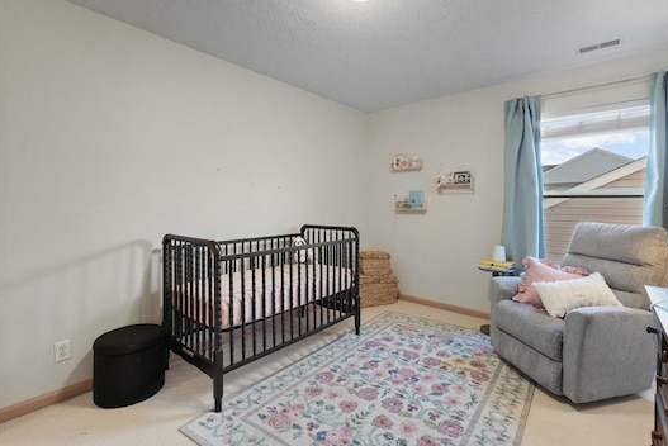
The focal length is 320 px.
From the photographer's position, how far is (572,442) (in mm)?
1572

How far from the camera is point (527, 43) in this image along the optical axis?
2248 mm

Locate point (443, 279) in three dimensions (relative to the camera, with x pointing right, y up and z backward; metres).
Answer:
(1.21, -0.62, -3.56)

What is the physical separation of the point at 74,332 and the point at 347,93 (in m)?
3.01

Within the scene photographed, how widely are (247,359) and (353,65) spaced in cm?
238

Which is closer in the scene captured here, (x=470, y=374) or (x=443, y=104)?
(x=470, y=374)

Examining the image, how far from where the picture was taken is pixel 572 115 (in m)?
2.76

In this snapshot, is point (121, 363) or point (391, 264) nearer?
point (121, 363)

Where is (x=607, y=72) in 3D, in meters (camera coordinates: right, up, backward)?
(2.24, 1.23, -2.53)

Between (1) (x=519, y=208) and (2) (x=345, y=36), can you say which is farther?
(1) (x=519, y=208)

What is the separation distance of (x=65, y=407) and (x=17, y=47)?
6.56 ft

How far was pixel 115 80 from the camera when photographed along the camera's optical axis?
2.04 metres

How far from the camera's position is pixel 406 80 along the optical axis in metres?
2.97

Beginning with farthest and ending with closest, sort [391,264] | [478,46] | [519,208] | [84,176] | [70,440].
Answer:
[391,264] → [519,208] → [478,46] → [84,176] → [70,440]

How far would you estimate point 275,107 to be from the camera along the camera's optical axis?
3.02 meters

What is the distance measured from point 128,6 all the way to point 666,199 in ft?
12.6

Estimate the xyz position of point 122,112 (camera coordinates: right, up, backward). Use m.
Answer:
(-1.38, 0.73, -2.08)

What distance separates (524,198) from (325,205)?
6.50ft

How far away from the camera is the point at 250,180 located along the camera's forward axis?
2.85 metres

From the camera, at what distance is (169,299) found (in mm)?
2248

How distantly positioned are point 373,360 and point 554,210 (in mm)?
2155

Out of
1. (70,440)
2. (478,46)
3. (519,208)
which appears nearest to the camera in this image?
(70,440)

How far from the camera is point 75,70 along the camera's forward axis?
6.19 feet
